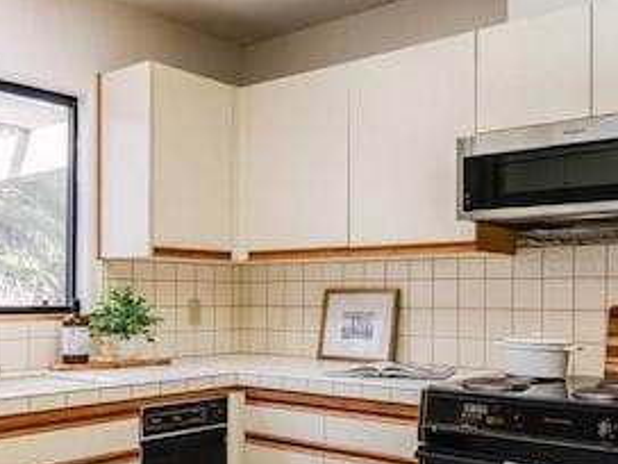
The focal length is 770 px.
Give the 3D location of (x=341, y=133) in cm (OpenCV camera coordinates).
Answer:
(13, -36, 291)

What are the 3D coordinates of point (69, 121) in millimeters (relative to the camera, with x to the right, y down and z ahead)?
(-957, -430, 3212)

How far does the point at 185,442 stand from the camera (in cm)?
253

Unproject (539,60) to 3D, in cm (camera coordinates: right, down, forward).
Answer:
(71, -52, 238)

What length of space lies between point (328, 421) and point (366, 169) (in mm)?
923

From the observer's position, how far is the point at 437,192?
262 cm

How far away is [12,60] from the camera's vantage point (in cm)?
292

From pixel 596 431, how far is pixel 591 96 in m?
0.98

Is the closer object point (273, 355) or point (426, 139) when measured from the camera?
point (426, 139)

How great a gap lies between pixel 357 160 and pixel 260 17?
0.99 m

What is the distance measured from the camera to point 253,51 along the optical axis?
12.6 feet

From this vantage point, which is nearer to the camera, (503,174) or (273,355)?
(503,174)

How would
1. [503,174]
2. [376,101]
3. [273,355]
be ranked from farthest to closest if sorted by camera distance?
1. [273,355]
2. [376,101]
3. [503,174]

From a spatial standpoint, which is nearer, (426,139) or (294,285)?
(426,139)

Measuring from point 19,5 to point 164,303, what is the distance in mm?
1255

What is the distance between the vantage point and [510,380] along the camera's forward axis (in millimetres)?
2292

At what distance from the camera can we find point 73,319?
115 inches

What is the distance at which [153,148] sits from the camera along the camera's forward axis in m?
2.96

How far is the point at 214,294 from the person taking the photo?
11.6 feet

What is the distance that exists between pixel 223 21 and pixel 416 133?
1.26 m

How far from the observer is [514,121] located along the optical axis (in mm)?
2425

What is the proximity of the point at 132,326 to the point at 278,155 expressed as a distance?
0.87 meters

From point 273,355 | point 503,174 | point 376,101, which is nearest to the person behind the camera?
point 503,174
